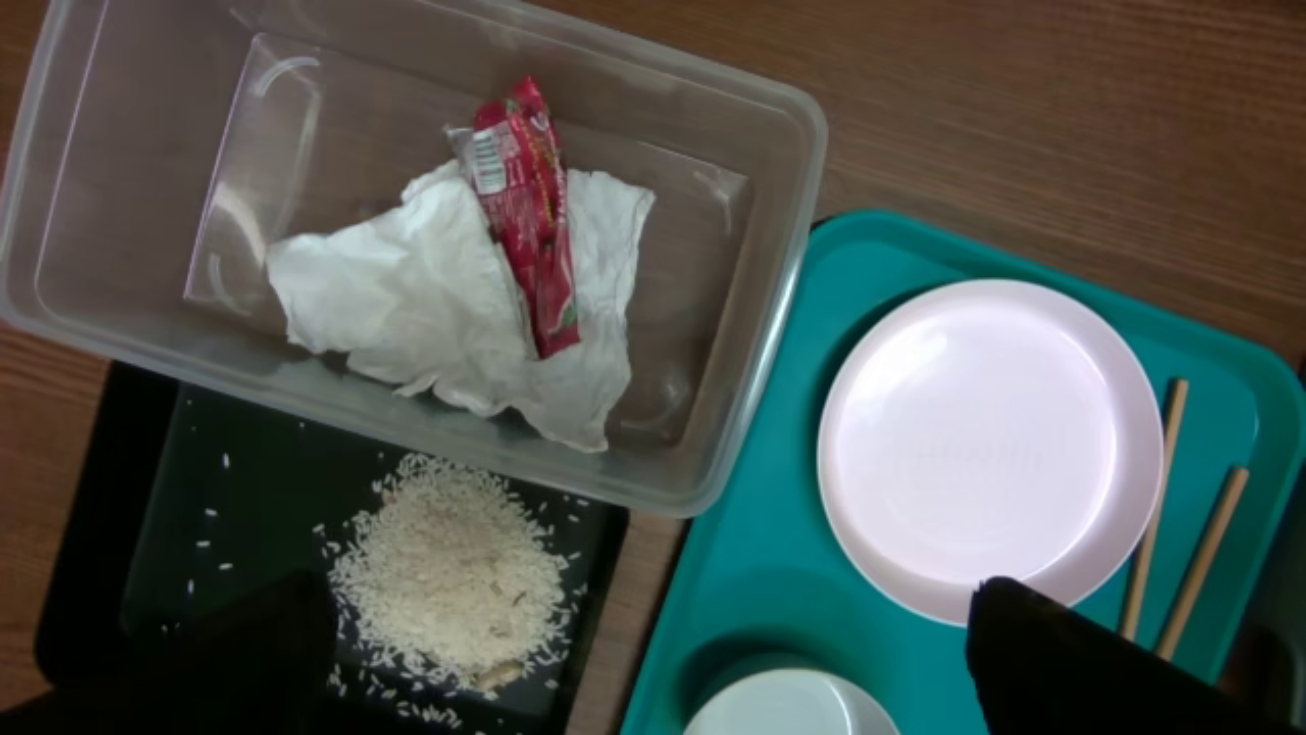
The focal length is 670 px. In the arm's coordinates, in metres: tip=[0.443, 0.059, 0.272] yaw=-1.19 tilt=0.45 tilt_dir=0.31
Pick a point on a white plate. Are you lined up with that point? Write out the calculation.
White plate: pixel (990, 439)
Going straight down, the gripper lands at: (637, 424)
Error right in the image ≈ 0.198 m
Error up in the image ≈ -0.007 m
Image right, in the arm's axes = (cos(yaw), sin(yaw)) = (cos(-1.19), sin(-1.19)) = (0.372, -0.928)
Image up, in the arm's axes = (-sin(yaw), cos(yaw)) = (0.928, 0.372)
Move = error right * image right + error up * image up = 0.198 * (0.372, -0.928) + (-0.007) * (0.928, 0.372) = (0.067, -0.186) m
Target = tip + move = (0.443, 0.059) + (0.067, -0.186) = (0.510, -0.127) m
Length of the move = sqrt(0.067^2 + (-0.186)^2) = 0.198 m
Lined up (within 0.02 m)? 0.198 >= 0.02, so no
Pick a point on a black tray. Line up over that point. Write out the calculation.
Black tray: pixel (292, 478)
Going straight down, the gripper lands at: (637, 424)
Error right in the image ≈ -0.192 m
Error up in the image ≈ -0.031 m
Image right, in the arm's axes = (cos(yaw), sin(yaw)) = (cos(-1.19), sin(-1.19)) = (0.372, -0.928)
Image up, in the arm's axes = (-sin(yaw), cos(yaw)) = (0.928, 0.372)
Move = error right * image right + error up * image up = -0.192 * (0.372, -0.928) + (-0.031) * (0.928, 0.372) = (-0.100, 0.167) m
Target = tip + move = (0.443, 0.059) + (-0.100, 0.167) = (0.343, 0.226) m
Length of the move = sqrt((-0.100)^2 + 0.167^2) = 0.195 m
Lined up already (within 0.02 m)? 0.195 >= 0.02, so no
